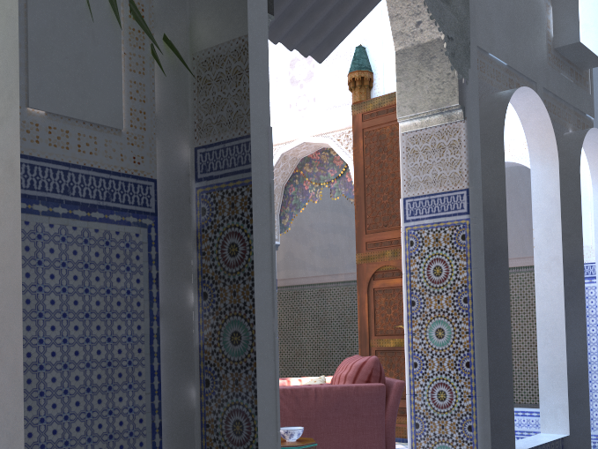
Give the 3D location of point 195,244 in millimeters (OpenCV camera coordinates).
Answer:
(-281, 57, 2106)

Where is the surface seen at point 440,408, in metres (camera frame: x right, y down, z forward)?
(0.52, 0.67, 2.77)

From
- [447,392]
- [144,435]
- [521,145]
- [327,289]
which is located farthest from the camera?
[327,289]

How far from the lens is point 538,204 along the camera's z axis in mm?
3931

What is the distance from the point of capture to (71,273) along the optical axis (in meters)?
1.79

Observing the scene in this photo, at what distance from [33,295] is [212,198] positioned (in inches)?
22.1

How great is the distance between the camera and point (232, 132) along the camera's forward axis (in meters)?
2.05

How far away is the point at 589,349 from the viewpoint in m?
4.68

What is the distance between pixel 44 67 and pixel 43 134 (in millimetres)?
151

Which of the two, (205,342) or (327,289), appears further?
(327,289)

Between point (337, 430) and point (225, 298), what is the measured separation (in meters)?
1.94

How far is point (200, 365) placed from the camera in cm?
205

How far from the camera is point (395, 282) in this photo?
217 inches

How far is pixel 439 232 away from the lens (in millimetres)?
2851

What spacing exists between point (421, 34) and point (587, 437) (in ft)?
7.62

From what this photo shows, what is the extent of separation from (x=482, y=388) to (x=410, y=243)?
607 millimetres

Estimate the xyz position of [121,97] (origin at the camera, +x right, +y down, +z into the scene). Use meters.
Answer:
(-0.44, -0.31, 1.96)

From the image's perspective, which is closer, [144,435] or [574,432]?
[144,435]

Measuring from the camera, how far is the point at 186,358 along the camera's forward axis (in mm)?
2039

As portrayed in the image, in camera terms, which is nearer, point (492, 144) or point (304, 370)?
point (492, 144)

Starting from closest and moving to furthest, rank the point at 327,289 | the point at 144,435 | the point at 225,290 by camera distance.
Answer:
the point at 144,435, the point at 225,290, the point at 327,289

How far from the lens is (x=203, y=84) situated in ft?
7.02

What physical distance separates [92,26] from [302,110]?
4.49 m
